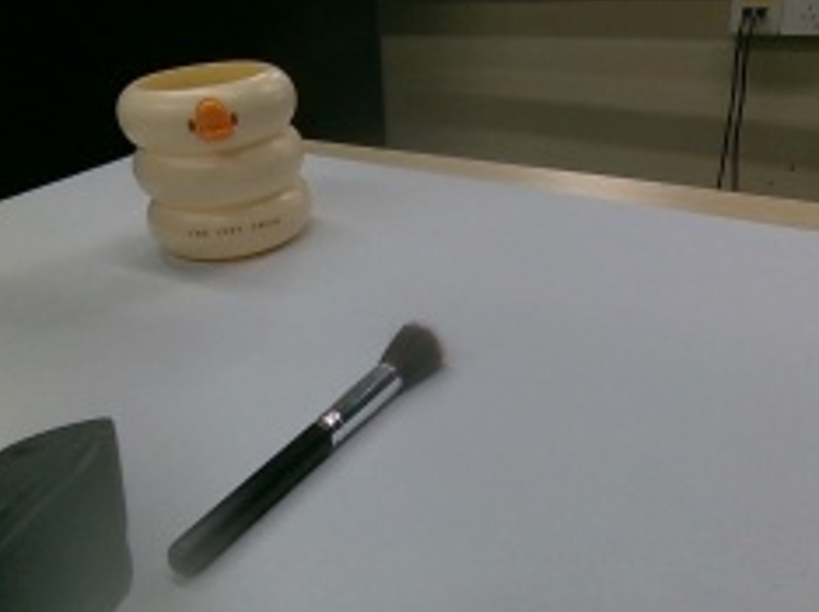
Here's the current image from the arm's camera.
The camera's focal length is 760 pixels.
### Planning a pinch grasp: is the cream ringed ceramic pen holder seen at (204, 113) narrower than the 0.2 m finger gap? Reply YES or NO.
YES

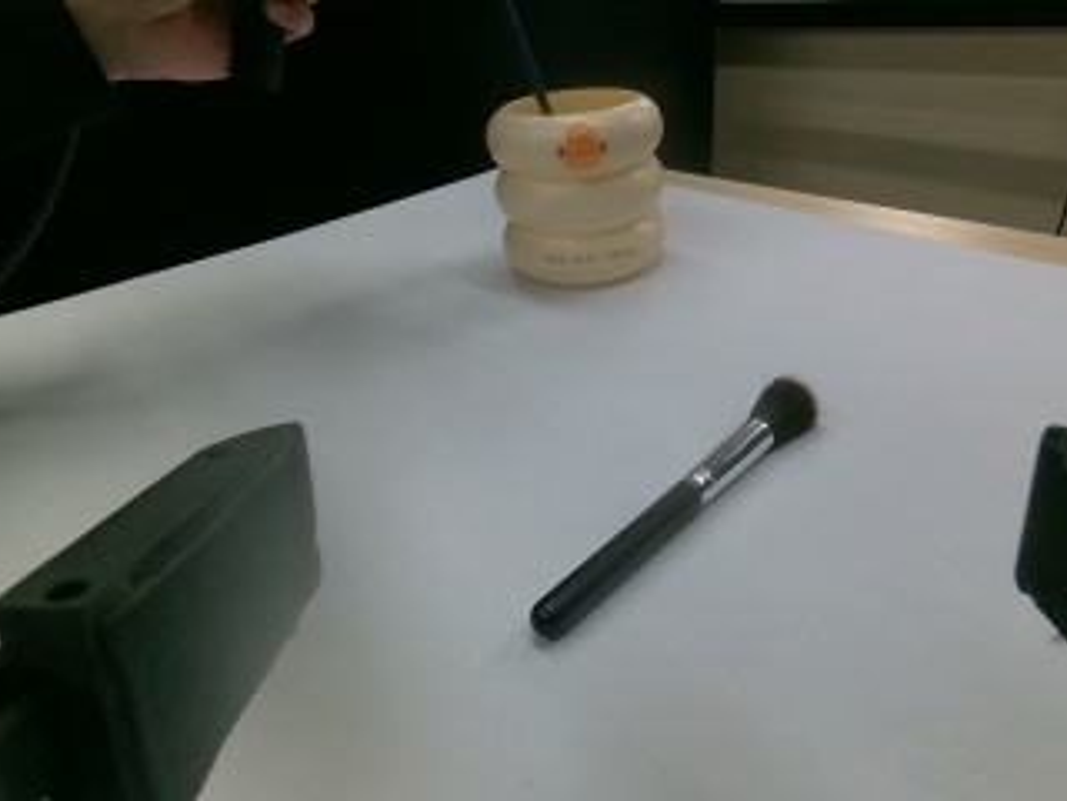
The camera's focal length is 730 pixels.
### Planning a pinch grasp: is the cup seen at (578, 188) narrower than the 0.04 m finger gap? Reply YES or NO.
NO

